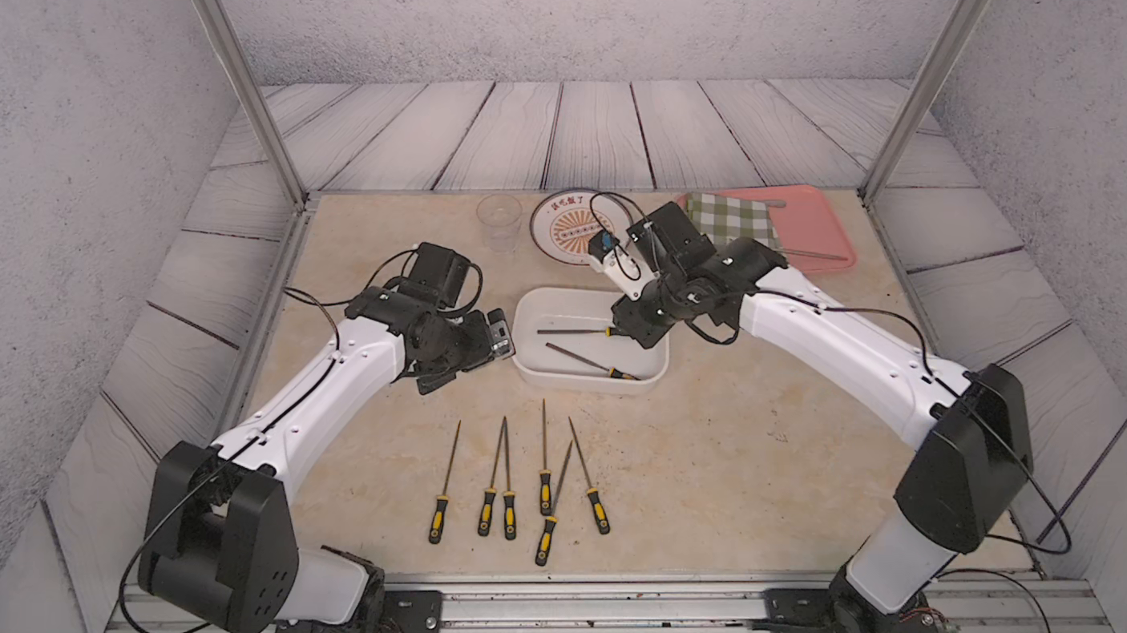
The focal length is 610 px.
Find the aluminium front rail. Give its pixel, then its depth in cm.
(643, 626), 75.9 cm
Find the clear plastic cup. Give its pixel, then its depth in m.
(498, 216), 1.149 m
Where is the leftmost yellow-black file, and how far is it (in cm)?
(438, 524), 82.2 cm
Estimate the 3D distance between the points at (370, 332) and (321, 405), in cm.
9.4
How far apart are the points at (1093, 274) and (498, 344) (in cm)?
75.8
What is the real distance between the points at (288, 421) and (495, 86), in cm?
75.1
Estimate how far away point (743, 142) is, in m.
1.191
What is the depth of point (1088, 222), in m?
0.770
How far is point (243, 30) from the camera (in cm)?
99.8
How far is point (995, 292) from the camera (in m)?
0.940
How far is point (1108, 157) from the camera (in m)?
0.735
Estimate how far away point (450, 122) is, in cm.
114.1
